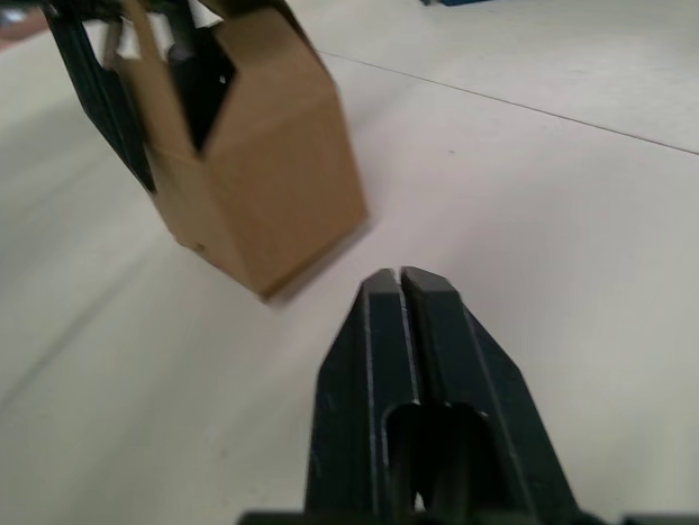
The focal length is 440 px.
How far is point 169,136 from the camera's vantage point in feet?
0.541

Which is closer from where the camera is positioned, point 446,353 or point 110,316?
point 446,353

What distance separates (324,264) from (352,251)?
0.015 metres

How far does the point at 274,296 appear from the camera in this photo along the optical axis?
0.653 ft

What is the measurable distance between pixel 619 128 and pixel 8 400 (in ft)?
1.066

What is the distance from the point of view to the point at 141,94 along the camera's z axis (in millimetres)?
164

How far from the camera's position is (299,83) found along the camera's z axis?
17.0cm

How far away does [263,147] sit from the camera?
16.7 centimetres

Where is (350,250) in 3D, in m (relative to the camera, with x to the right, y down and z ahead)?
(0.000, -0.006, 0.211)

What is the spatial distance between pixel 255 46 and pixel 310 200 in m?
0.063

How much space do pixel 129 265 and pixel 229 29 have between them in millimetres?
133

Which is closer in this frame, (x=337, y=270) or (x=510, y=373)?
(x=510, y=373)

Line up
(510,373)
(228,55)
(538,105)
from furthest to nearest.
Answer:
(538,105) > (228,55) > (510,373)

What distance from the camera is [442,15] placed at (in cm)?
38.8

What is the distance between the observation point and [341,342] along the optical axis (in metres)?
0.071

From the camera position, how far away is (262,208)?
0.176 m

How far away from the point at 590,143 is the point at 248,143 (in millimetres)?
179

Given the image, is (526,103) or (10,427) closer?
(10,427)

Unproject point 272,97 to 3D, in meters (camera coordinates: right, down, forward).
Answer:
(-0.029, -0.062, 0.165)

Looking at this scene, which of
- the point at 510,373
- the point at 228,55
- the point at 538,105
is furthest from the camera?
the point at 538,105

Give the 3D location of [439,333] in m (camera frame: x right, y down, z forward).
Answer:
(0.014, 0.011, 0.069)

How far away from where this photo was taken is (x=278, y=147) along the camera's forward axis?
17.1cm

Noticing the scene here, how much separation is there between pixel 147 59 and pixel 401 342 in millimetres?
137
